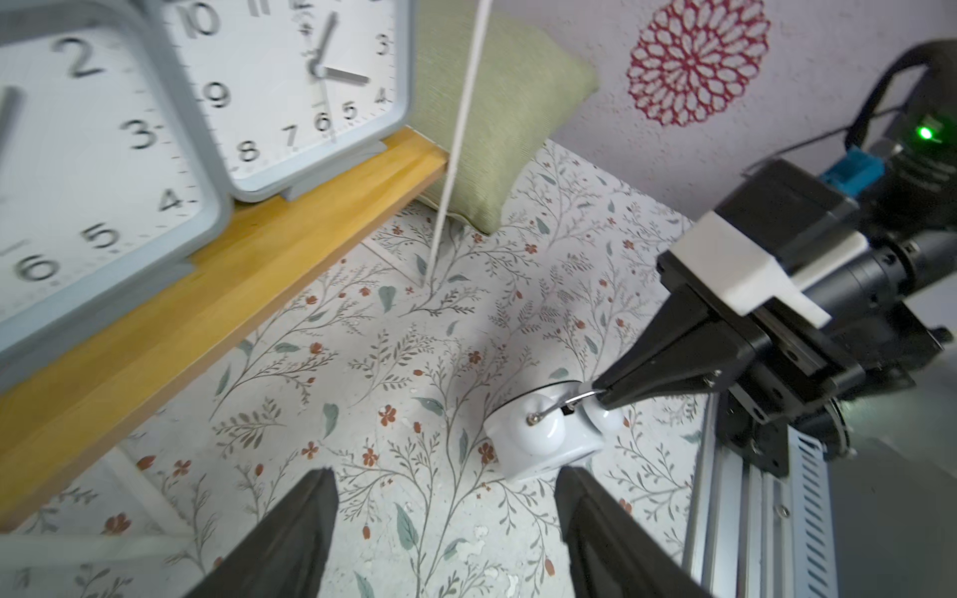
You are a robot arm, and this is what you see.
[request] By how much should the gripper move forward to bring its tips level with the white dial near [290, 67]?
[reply] 132 millimetres.
[request] what correction lines the end effector up with the white dial near [290, 67]? horizontal and vertical
[reply] Left by 81 millimetres, up by 108 millimetres.
